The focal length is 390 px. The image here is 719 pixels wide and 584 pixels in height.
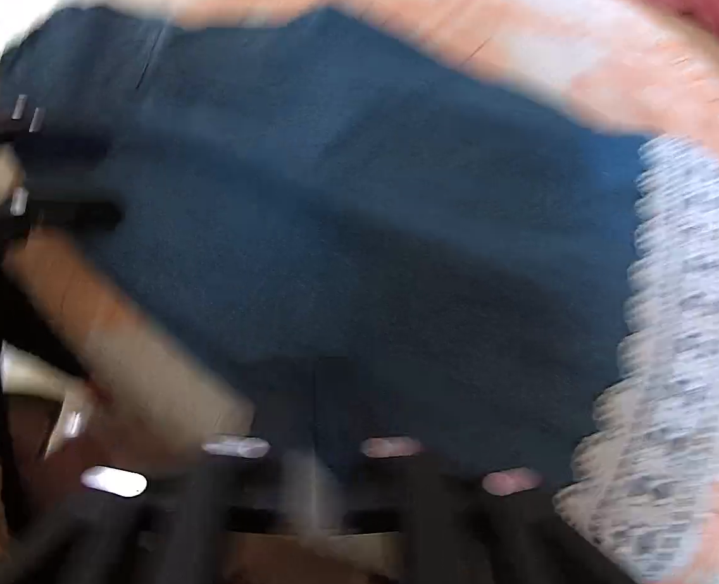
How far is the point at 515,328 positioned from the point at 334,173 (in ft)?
0.311

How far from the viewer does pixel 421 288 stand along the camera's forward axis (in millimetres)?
135

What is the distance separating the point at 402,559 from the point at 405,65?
0.230 m

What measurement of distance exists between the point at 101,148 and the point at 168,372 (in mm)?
137

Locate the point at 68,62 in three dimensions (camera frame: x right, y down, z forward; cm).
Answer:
(-21.2, -17.4, 19.2)

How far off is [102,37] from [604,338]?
14.62 inches

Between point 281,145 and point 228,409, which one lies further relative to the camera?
point 281,145

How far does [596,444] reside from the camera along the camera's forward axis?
10.5cm

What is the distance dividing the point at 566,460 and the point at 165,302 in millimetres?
154

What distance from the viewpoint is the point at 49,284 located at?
0.508ft

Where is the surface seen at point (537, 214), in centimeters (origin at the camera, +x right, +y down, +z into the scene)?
(7.5, -3.1, 14.9)

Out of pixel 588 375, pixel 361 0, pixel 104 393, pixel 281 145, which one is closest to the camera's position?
pixel 588 375

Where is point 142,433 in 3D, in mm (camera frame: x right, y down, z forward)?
(-86, 59, 132)

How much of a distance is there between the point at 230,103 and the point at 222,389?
146mm

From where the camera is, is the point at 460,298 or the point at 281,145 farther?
the point at 281,145

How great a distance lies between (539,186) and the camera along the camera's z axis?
15.7 centimetres

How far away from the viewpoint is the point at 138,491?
0.061 meters

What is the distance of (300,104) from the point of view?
0.180m

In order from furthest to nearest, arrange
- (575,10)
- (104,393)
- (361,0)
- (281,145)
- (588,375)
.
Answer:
(575,10) → (361,0) → (281,145) → (104,393) → (588,375)

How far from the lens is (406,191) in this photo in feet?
0.507

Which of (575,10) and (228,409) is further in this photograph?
(575,10)

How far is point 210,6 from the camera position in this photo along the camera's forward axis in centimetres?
27.4

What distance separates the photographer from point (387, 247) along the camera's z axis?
14.2 cm
